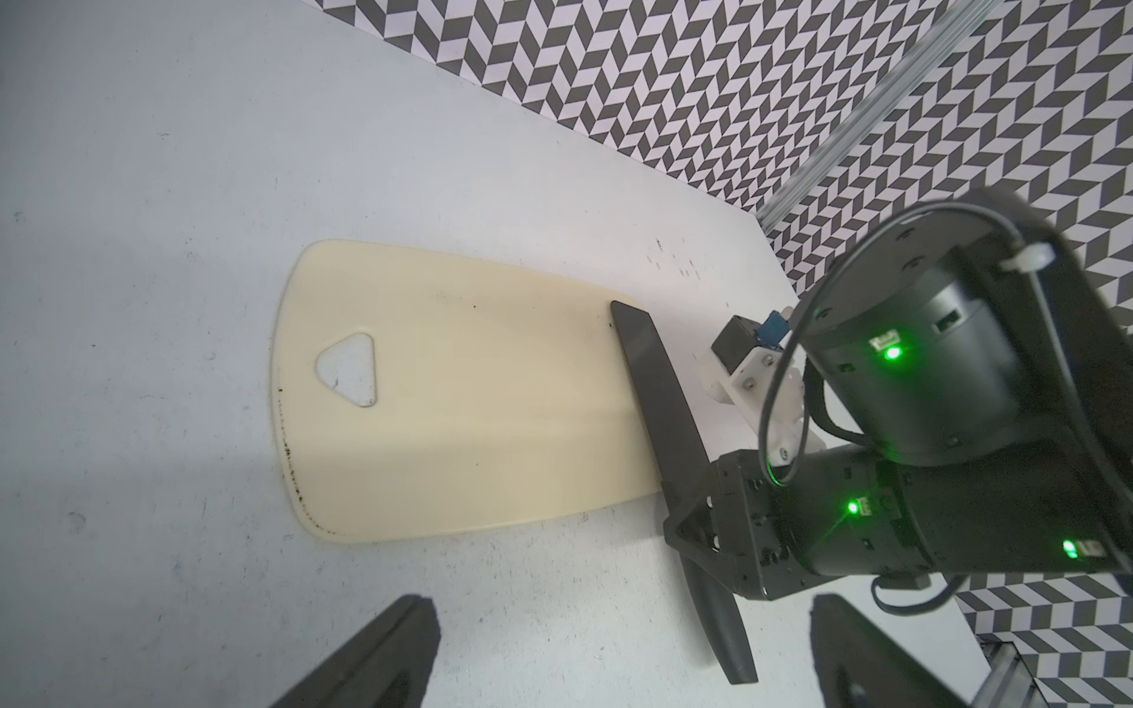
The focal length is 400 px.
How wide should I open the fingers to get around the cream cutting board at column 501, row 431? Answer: roughly 26.2 cm
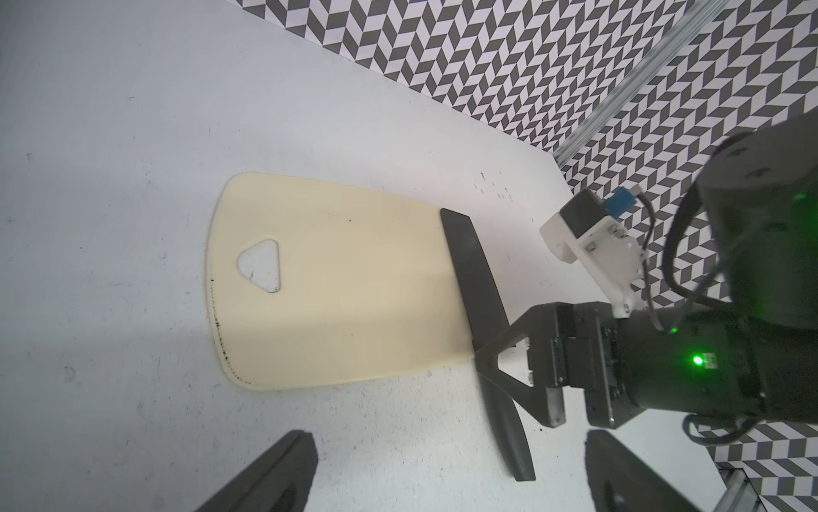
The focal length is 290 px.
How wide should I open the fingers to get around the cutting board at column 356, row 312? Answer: roughly 24.9 cm
